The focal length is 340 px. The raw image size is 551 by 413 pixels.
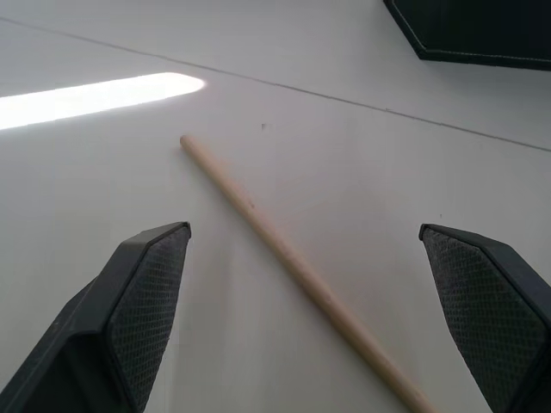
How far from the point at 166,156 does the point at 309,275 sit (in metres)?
0.094

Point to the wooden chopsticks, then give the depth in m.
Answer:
(293, 262), 0.144 m

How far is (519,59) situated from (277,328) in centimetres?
30.6

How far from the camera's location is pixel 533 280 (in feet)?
0.213

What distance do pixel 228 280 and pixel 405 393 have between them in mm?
76

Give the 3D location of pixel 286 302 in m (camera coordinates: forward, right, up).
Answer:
(0.135, 0.004, -0.037)

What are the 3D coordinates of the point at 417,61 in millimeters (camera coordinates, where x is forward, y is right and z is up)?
(278, 117, 121)

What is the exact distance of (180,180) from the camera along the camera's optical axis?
0.165 m

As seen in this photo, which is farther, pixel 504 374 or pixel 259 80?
pixel 259 80

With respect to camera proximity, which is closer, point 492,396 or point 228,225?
point 492,396

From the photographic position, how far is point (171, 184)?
16.3 cm

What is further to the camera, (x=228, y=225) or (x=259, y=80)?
(x=259, y=80)

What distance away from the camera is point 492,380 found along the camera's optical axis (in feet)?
0.221

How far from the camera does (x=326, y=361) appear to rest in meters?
0.122

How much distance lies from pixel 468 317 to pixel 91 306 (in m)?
0.079

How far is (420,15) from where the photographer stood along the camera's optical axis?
10.82 inches

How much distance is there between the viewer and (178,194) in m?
0.160

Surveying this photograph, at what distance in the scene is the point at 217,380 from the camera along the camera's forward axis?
0.114 m
